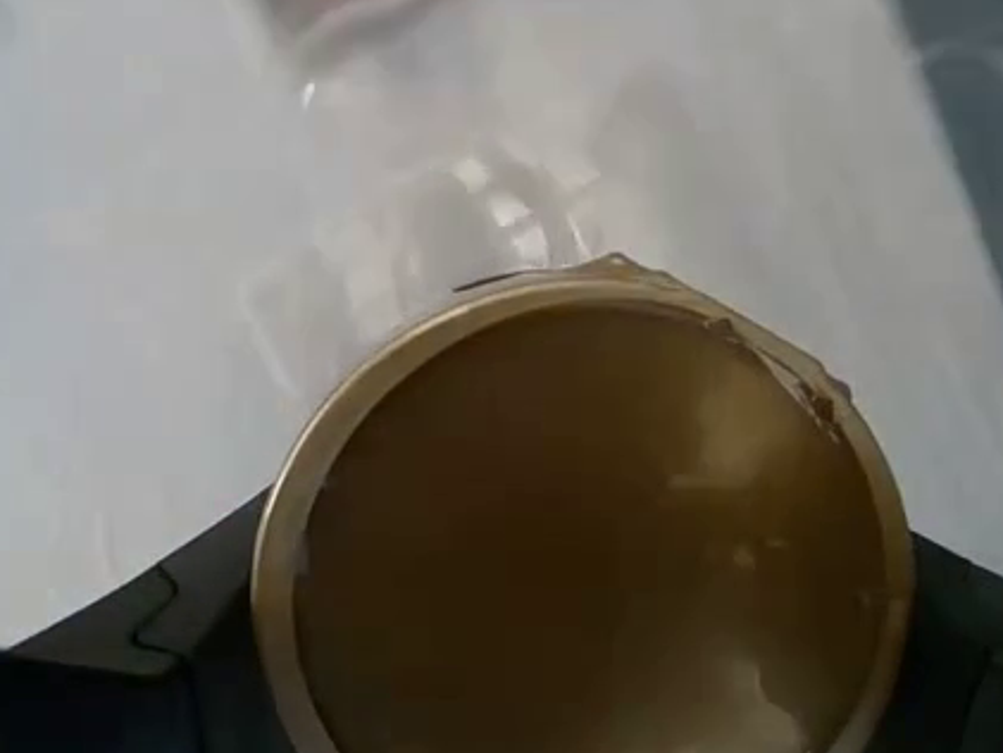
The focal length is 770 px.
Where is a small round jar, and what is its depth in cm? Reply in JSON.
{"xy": [587, 546], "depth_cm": 7.6}
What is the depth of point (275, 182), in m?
0.226
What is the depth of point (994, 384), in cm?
23.7
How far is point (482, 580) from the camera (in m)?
0.076
